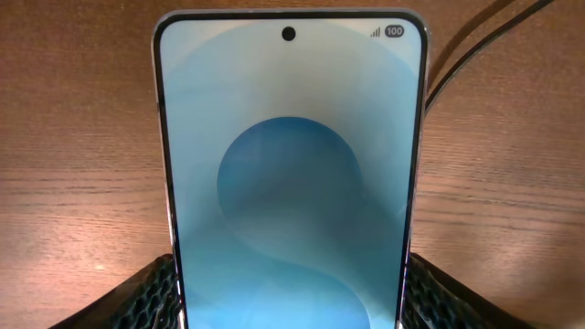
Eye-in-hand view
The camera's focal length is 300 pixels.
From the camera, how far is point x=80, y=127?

8.2 in

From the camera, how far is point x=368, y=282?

3.5 in

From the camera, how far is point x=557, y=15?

7.1 in

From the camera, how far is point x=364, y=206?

3.3 in

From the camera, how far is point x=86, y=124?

8.1 in

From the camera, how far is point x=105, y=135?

8.2 in

